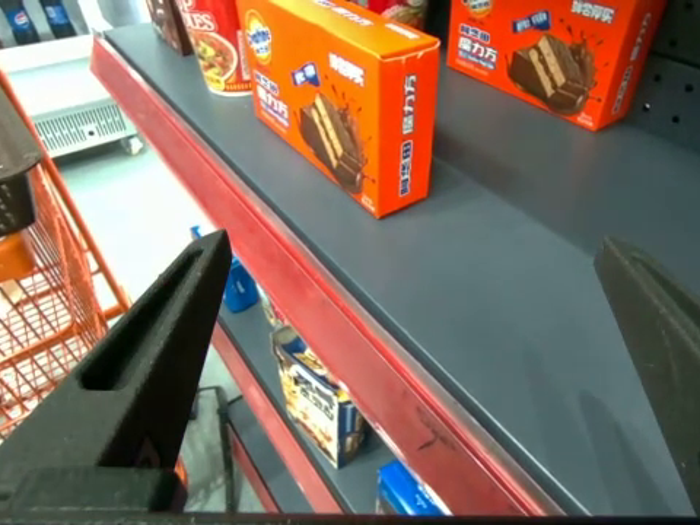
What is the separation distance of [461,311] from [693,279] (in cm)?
14.5

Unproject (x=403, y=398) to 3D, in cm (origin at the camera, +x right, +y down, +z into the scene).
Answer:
(2.9, 7.3, 25.4)

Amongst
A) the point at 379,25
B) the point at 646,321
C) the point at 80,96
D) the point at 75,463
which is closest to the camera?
the point at 75,463

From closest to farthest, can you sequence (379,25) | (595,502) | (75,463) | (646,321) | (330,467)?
(75,463)
(646,321)
(595,502)
(379,25)
(330,467)

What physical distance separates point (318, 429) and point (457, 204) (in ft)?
1.29

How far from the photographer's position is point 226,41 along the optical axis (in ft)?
1.42

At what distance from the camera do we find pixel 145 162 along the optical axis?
1769 mm

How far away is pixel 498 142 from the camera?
0.39m

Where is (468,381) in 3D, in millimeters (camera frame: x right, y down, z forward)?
(59, 59, 234)

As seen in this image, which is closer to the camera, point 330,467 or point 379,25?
point 379,25

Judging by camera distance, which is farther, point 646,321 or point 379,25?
point 379,25

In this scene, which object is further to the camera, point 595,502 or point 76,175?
point 76,175

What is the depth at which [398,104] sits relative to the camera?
28.8 centimetres

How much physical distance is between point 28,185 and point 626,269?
56.2 centimetres

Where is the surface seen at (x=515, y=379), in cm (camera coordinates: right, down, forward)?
(8.2, 5.8, 23.2)

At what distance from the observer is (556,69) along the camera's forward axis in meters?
0.41

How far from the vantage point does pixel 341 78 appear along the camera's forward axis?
0.30m

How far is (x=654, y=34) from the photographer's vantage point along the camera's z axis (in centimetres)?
36.7

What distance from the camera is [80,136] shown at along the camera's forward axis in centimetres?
168.6

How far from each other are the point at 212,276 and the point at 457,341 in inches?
6.66

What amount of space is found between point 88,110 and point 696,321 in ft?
6.21

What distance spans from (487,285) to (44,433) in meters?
0.24

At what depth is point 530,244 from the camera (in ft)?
0.98
